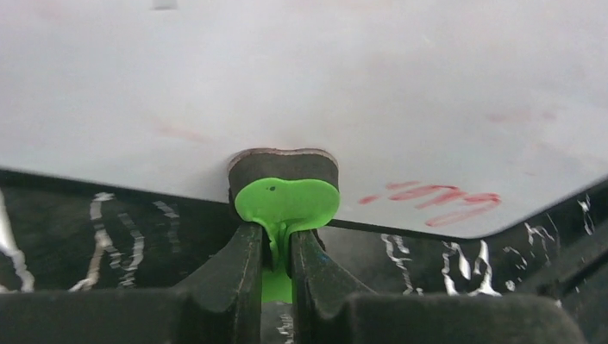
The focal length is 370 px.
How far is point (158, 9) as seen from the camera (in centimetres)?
7.7

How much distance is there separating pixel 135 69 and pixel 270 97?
0.034 metres

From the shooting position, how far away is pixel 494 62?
0.100 meters

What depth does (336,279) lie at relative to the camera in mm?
84

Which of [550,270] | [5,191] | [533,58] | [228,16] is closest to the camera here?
[228,16]

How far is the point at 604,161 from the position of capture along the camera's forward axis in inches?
5.83

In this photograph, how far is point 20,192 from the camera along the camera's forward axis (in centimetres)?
14.8

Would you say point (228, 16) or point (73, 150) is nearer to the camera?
point (228, 16)

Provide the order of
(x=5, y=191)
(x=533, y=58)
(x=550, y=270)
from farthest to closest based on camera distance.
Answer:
(x=550, y=270) > (x=5, y=191) > (x=533, y=58)

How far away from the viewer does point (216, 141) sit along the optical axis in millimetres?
112

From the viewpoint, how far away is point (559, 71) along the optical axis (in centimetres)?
10.5

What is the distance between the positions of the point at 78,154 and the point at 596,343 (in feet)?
1.220

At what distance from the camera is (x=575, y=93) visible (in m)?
0.114

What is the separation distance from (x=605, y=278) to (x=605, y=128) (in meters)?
0.237

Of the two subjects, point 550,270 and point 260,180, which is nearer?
point 260,180

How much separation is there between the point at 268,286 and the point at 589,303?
284mm

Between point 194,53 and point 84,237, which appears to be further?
point 84,237

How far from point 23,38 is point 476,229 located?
193 millimetres

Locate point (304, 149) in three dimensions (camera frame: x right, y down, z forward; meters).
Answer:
(0.000, -0.007, 0.124)

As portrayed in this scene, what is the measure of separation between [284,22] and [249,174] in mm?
51

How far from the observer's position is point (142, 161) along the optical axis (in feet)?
0.380

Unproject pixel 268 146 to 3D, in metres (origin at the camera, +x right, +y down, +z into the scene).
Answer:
(-0.011, -0.008, 0.118)

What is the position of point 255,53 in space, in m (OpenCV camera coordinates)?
(-0.011, -0.028, 0.088)
